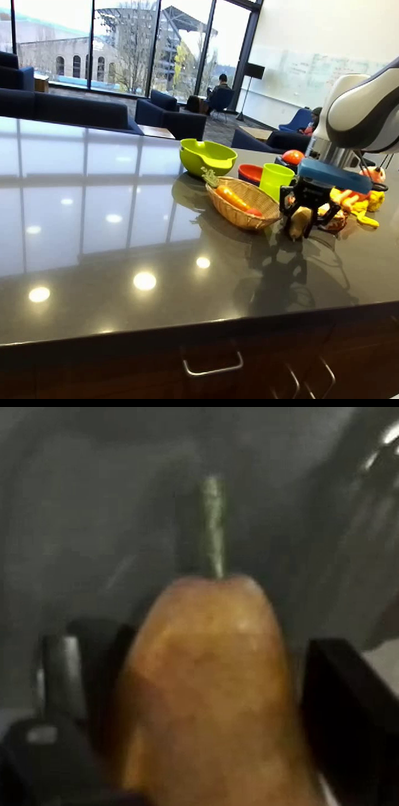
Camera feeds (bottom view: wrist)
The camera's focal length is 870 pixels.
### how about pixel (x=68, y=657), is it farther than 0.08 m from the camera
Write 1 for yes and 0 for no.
1

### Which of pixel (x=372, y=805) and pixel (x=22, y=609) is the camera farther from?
pixel (x=22, y=609)

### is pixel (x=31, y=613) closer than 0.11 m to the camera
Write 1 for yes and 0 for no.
0

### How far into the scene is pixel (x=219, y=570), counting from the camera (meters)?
0.180 m

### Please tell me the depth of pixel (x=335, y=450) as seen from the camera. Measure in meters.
0.179 m

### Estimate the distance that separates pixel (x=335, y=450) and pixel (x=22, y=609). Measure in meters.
0.069 m

